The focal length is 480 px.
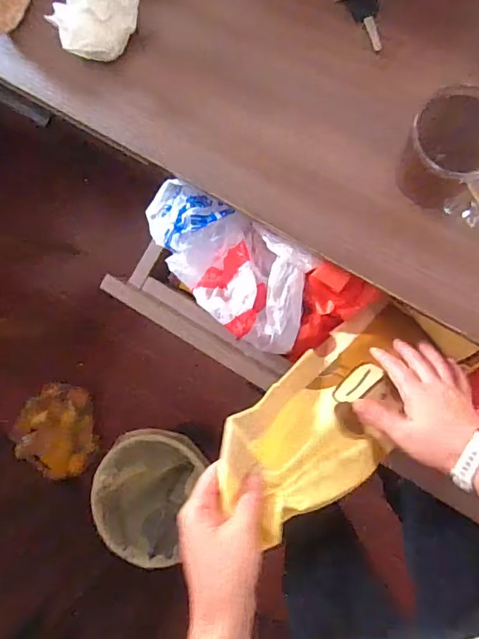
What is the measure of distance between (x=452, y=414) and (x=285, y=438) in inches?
5.93

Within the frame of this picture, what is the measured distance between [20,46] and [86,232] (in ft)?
2.903

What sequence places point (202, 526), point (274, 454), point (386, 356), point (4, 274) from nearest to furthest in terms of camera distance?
point (202, 526) → point (274, 454) → point (386, 356) → point (4, 274)

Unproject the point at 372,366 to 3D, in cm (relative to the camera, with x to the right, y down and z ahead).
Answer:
(14.1, 4.9, 50.8)

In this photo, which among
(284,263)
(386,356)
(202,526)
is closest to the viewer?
(202,526)

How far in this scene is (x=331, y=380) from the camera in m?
0.502

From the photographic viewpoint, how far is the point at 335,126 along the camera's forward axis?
1.582 feet

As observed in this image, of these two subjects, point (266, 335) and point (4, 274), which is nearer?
point (266, 335)

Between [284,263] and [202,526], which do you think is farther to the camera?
[284,263]

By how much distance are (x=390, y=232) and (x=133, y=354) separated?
1.161 m

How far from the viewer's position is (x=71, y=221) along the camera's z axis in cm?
141.2

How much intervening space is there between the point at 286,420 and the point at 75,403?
1.059m

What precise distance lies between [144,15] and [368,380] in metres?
0.471

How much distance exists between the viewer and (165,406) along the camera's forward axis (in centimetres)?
150.1

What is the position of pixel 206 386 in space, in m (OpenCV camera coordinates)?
(-0.099, 0.206, 1.499)

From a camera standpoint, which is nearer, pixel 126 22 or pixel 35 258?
pixel 126 22

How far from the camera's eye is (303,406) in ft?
1.543

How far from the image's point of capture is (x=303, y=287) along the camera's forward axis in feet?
1.793

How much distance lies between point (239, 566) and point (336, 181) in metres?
0.361

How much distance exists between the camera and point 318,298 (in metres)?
0.536

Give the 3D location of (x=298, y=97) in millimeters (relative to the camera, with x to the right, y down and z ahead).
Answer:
(62, -231, 491)

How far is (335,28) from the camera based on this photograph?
0.487 m

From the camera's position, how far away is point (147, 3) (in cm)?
52.8
